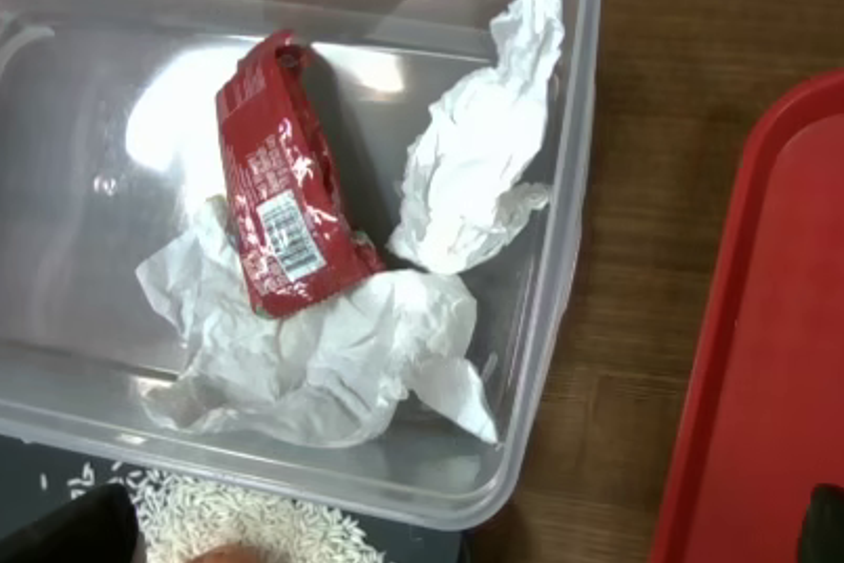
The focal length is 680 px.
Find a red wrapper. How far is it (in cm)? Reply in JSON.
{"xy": [303, 253], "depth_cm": 26.3}
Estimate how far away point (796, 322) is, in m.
0.270
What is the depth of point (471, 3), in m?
0.269
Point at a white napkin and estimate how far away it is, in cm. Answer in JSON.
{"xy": [462, 204], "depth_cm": 25.5}
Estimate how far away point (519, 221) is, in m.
0.263
